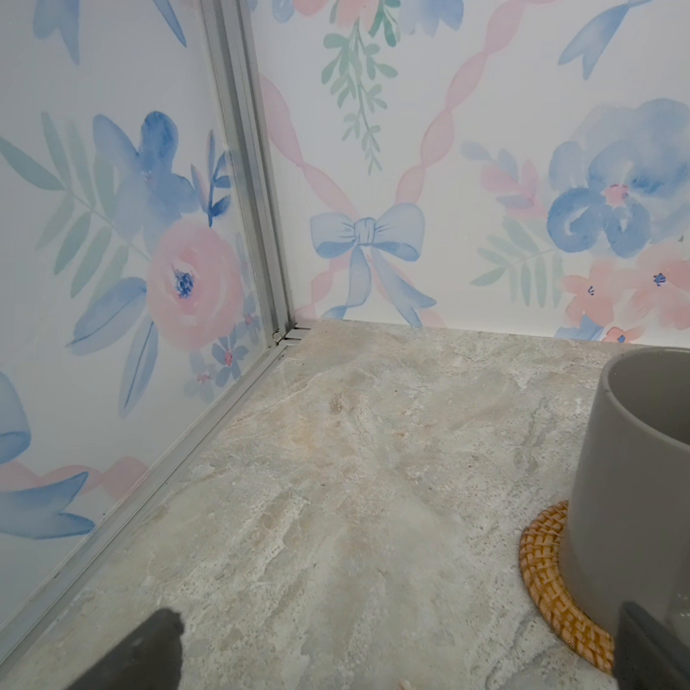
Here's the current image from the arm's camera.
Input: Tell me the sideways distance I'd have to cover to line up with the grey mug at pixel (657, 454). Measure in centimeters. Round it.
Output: right 10 cm
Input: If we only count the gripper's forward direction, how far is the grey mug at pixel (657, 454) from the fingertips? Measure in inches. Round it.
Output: about 3 in
